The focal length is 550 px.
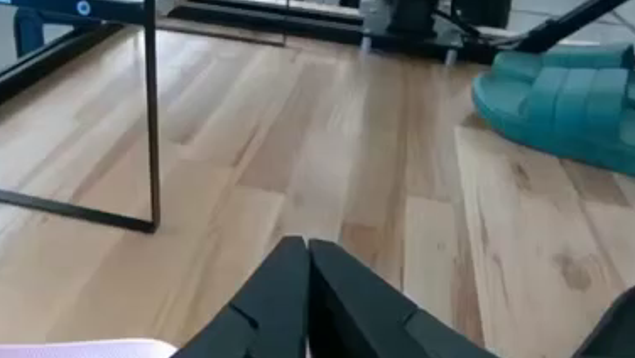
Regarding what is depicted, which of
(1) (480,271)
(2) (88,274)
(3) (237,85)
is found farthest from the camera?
(3) (237,85)

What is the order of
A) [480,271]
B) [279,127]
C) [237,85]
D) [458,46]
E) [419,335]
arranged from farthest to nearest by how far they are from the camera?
[458,46], [237,85], [279,127], [480,271], [419,335]

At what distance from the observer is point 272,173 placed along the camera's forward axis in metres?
0.423

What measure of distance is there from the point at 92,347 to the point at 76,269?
88 mm

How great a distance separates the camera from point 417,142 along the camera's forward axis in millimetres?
501

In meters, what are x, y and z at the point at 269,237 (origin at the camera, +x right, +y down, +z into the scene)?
(-0.032, 0.038, 0.357)

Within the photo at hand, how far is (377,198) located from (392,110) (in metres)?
0.165

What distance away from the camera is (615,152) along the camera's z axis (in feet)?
1.618

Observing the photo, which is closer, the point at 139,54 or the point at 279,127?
the point at 279,127

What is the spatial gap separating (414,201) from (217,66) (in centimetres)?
29.3

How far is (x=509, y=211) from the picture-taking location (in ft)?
1.382

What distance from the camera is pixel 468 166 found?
1.559ft

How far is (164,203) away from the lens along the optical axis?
0.372 m

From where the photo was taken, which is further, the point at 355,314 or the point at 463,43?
the point at 463,43

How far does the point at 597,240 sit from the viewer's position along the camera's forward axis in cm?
40.4

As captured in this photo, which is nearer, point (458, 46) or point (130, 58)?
point (130, 58)

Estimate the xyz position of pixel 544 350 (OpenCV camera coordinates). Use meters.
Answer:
(0.122, 0.092, 0.308)

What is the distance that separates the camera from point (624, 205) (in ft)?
1.486

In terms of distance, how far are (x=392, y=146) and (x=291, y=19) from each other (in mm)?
315

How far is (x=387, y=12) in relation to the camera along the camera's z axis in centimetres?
72.0

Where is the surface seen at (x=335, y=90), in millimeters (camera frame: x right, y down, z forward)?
(17, -93, 578)

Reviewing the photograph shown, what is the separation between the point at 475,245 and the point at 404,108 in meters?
0.214

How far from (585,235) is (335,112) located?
238 mm
